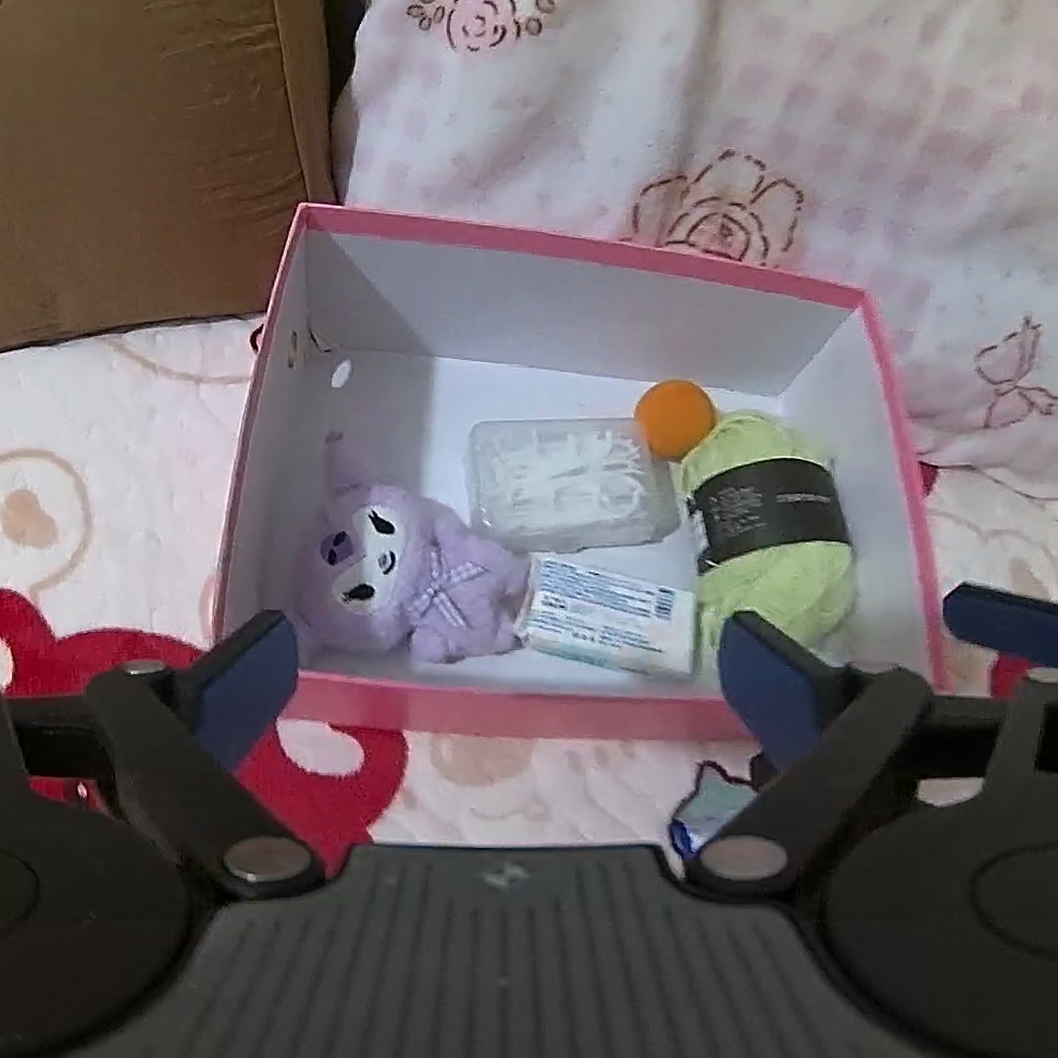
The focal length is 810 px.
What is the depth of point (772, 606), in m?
0.34
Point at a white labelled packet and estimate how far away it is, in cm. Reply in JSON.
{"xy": [611, 629], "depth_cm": 35.8}
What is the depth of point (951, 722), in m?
0.08
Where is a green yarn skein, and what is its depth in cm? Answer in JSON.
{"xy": [774, 525], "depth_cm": 34.5}
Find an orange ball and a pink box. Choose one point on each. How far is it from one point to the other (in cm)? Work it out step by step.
Orange ball: pixel (673, 419), depth ≈ 39.6 cm
Pink box: pixel (579, 248), depth ≈ 35.7 cm
Gap in the image plane ≈ 9.1 cm
Depth gap = 39.6 - 35.7 = 3.9 cm
Distance = √(gap in the image plane² + depth gap²) = √(9.1² + 3.9²) = 9.9 cm
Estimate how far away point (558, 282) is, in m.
0.38
